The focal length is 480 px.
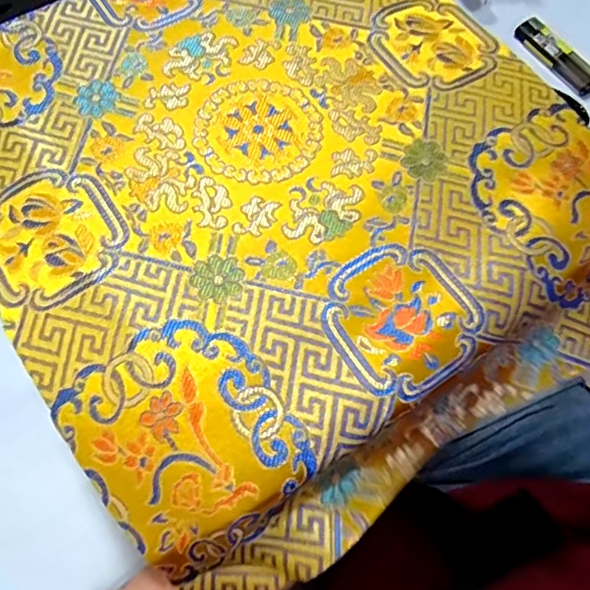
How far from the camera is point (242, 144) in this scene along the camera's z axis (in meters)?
0.157

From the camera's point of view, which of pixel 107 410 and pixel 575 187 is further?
pixel 575 187

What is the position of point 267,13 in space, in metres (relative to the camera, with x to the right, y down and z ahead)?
(-0.010, -0.105, 0.174)

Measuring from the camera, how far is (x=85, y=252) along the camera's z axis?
14.1 cm

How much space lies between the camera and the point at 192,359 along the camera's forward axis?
0.133 m

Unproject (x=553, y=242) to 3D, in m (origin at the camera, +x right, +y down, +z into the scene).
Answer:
(0.079, -0.016, 0.149)

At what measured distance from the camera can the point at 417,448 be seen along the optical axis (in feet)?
0.513

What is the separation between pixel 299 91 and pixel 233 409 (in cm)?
10.9

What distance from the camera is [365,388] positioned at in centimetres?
13.3

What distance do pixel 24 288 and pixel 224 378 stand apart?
0.211ft

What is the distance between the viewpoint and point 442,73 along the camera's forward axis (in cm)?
16.9

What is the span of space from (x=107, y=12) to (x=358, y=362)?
0.504 feet

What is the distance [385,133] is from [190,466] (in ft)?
0.390

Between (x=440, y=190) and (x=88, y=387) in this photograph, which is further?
(x=440, y=190)

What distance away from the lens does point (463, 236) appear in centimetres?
15.0

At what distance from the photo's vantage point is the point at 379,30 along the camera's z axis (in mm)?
175

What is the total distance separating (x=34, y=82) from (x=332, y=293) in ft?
0.407

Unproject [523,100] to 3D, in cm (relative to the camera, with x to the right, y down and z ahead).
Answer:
(7.9, -6.8, 16.6)

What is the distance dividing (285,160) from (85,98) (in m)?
0.072

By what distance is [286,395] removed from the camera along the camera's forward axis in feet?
0.434

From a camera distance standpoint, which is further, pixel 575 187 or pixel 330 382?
pixel 575 187
